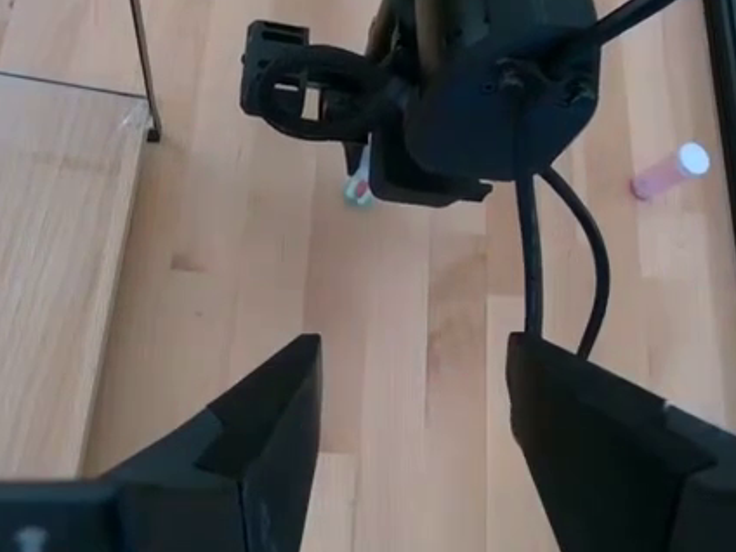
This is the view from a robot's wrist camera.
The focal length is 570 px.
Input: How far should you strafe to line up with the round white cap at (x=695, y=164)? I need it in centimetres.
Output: 25.3 to the right
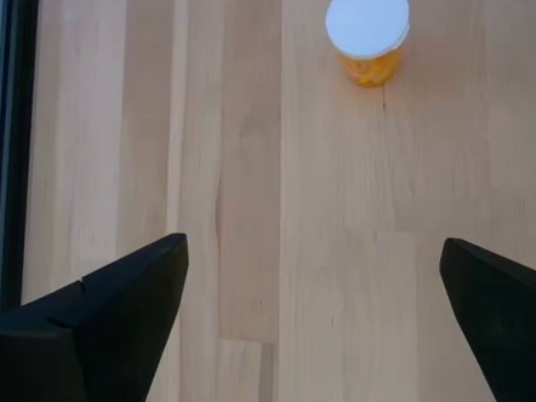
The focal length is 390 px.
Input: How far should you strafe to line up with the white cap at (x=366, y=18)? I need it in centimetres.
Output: 3.7 to the right
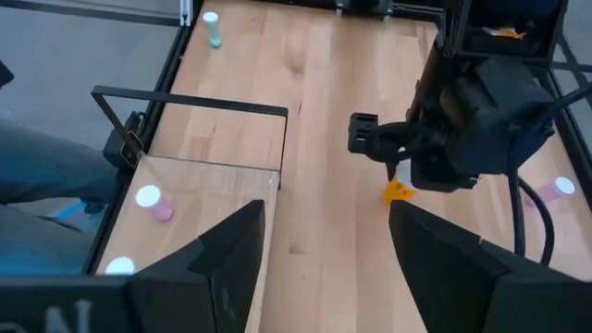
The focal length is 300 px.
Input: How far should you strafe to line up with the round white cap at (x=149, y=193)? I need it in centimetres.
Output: 17.3 to the left
